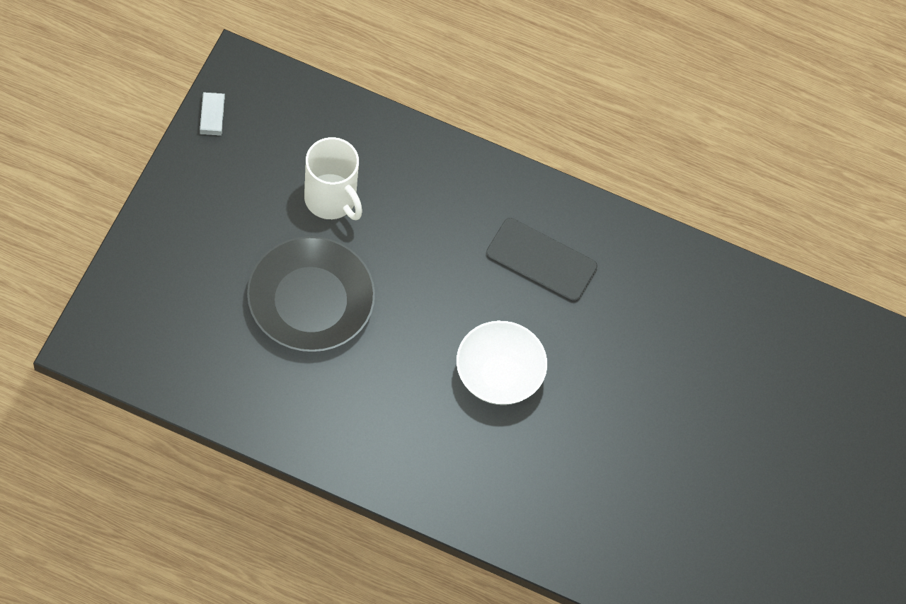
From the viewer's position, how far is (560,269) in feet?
12.71

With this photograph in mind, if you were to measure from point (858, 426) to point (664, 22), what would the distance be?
4.401 feet

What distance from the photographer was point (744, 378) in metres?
3.83

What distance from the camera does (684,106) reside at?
485.2 cm

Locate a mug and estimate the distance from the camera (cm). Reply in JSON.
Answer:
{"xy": [332, 179], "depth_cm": 391.6}

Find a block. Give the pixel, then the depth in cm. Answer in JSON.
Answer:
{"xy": [211, 114], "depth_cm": 393.5}

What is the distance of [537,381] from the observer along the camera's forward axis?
3771 mm

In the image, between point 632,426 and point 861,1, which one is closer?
point 632,426

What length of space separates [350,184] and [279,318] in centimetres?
22.3

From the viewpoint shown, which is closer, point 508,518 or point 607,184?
point 508,518

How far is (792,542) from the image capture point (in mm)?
3724

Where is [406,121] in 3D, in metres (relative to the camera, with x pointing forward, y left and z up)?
(3.974, 0.071, 0.278)

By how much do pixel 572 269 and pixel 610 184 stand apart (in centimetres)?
91.4

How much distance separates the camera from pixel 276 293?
3.83m

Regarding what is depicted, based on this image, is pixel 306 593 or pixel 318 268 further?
pixel 306 593

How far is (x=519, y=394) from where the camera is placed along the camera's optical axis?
377.7 cm

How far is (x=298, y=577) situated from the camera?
4401 mm

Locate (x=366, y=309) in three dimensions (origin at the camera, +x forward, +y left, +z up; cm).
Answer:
(381.0, 12.8, -1.1)

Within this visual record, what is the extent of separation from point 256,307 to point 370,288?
171mm
